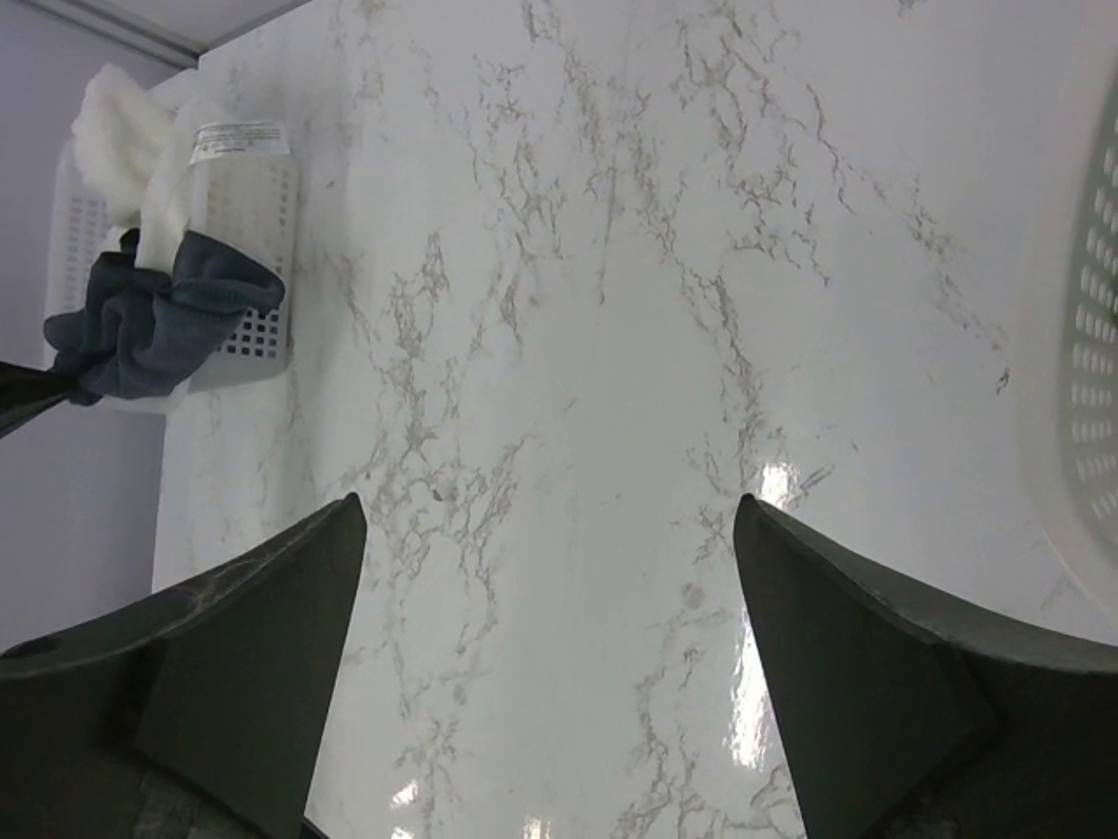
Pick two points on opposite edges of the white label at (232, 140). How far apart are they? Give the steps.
Physical size: about 6.3 cm
Opposite edges: (194, 144), (283, 136)
Size in the image = sqrt((283 - 194)^2 + (144 - 136)^2) = 89 px
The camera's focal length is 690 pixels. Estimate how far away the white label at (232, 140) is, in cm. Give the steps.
Depth = focal length * physical size / size in the image = 690 * 6.3 / 89 = 48.8 cm
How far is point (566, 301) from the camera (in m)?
0.41
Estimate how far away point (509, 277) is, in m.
0.44
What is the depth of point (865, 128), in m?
0.31
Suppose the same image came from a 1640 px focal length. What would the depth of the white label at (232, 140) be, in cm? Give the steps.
Depth = focal length * physical size / size in the image = 1640 * 6.3 / 89 = 116.1 cm
